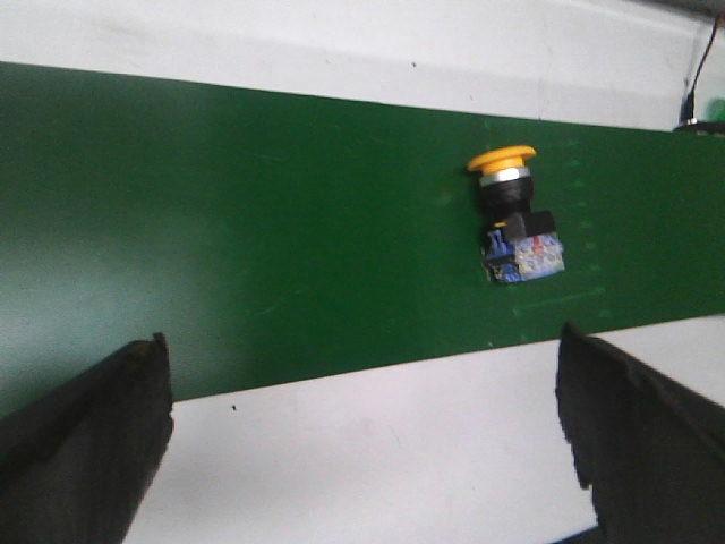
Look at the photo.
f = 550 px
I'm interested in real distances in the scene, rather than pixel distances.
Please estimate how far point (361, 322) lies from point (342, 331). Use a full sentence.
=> A straight line from point (361, 322) to point (342, 331) would be 12mm long.
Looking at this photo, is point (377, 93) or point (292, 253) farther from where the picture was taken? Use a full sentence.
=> Comparing how far point (377, 93) and point (292, 253) are from the camera, the farther is point (377, 93).
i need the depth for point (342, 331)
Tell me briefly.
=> The depth at point (342, 331) is 279mm.
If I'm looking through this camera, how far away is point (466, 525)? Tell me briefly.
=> The camera is separated from point (466, 525) by 361mm.
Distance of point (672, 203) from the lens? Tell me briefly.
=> In camera coordinates, point (672, 203) has a depth of 400mm.
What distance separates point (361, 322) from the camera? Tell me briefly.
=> The range from the camera to point (361, 322) is 284mm.
